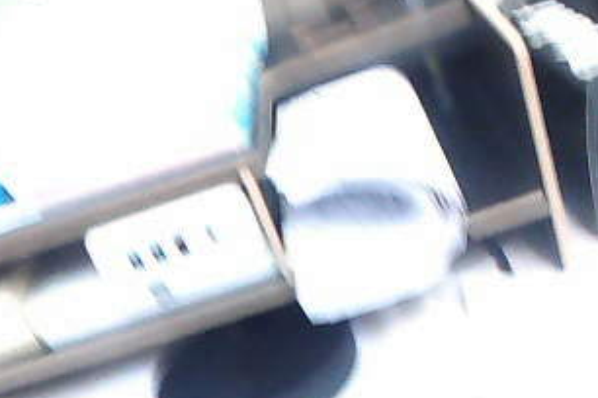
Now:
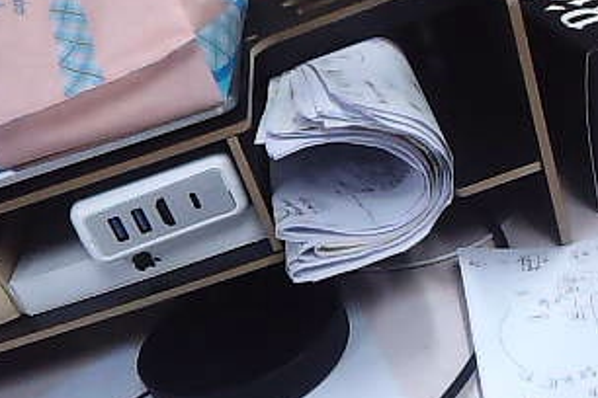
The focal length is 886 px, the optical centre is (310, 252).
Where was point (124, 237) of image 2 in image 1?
[139, 265]
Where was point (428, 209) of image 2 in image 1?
[435, 243]
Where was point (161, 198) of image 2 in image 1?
[176, 229]
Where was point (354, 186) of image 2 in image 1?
[362, 214]
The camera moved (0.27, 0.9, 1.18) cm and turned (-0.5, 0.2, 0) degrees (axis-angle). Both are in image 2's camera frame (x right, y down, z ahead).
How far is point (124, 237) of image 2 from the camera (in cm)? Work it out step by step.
In image 1: (139, 265)
Lens distortion: small
Without the rotation = (139, 265) rotated by (0.5, -0.2, 0) degrees = (136, 257)
Shift in y = 257 - 237 = 20 px
Pixels from centre = 257 - 252 = 5 px
Depth = (focal length * move down - pixels from centre * move ahead) / shift = (886 * 0.9 - 5 * 1.18) / 20 = (797.4 - 5.9) / 20 = 791.5 / 20 = 39.6 cm
